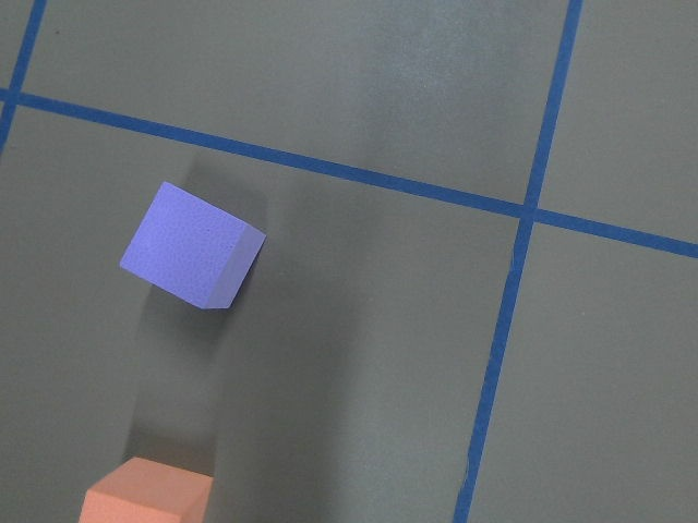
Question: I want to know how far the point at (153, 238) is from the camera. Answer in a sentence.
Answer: Measured from the camera, the point at (153, 238) is 317 mm away.

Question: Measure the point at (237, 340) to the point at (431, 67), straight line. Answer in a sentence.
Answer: A straight line from the point at (237, 340) to the point at (431, 67) would be 252 mm long.

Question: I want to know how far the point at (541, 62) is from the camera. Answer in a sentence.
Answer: The camera sees the point at (541, 62) at a depth of 380 mm.

